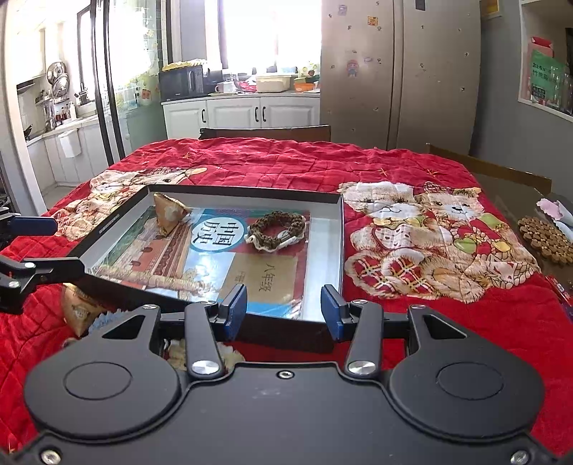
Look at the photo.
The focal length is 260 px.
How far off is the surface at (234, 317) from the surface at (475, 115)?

~1652 mm

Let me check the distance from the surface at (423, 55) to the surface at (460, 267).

~1331 mm

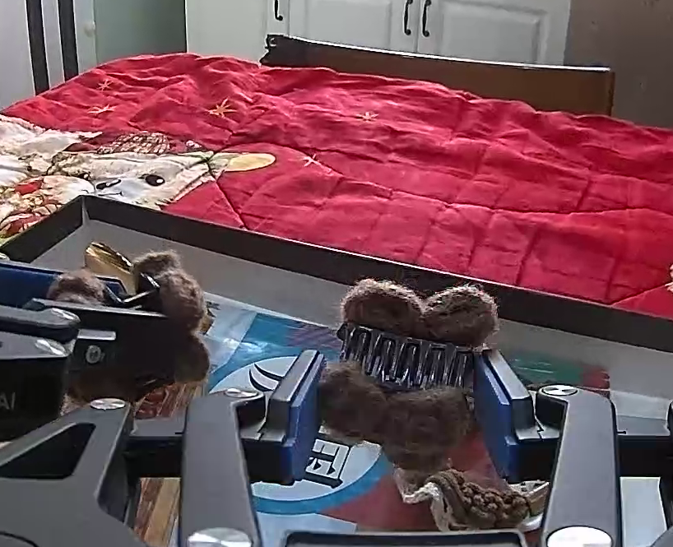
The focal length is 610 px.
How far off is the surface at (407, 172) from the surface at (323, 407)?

~318 mm

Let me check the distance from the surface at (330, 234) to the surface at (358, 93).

~255 mm

